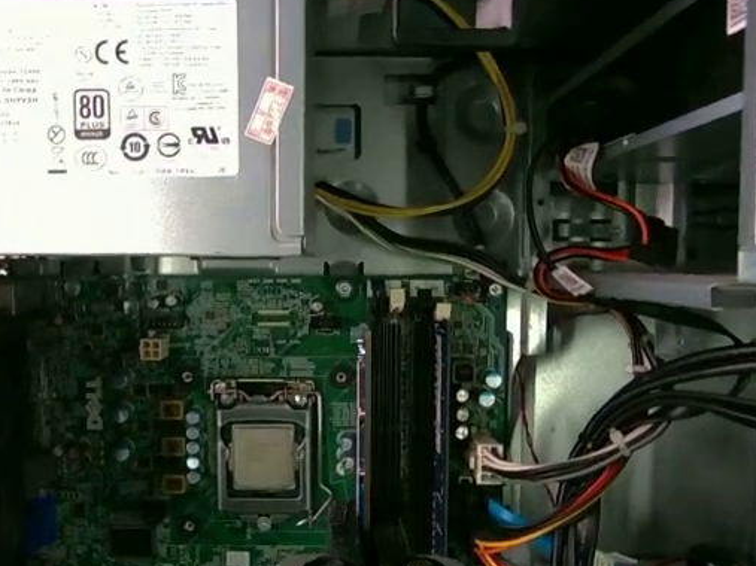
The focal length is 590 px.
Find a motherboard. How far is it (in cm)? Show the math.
Pixel: (202, 402)
Endpoints: (38, 446), (507, 428)
Apparent size = √((507 − 38)² + (446 − 428)²) = 469 px
True size ≈ 23.1 cm
Distance from the camera = focal length × true size / apparent size = 590 × 23.1 / 469 = 29.1 cm
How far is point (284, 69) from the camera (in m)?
0.141
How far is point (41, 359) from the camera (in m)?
0.287
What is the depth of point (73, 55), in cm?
14.1
